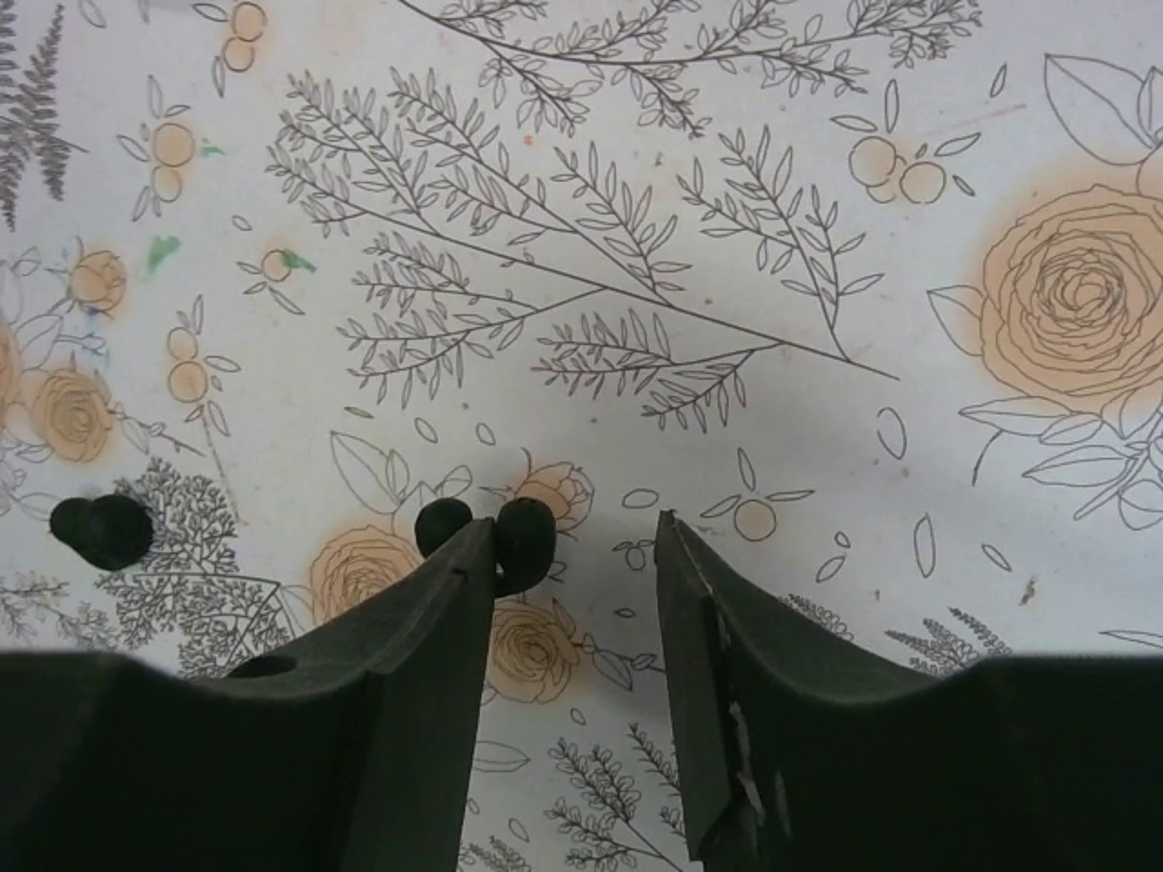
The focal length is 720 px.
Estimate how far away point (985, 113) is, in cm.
13.5
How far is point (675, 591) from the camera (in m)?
0.118
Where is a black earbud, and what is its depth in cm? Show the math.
Position in the image: (106, 531)
Endpoints: (56, 538), (152, 529)
Size in the image = √((152 - 56)² + (538 - 529)²) = 96 px
True size ≈ 2.5 cm
Distance = focal length × true size / size in the image = 720 × 2.5 / 96 = 18.8 cm
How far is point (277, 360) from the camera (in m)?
0.182
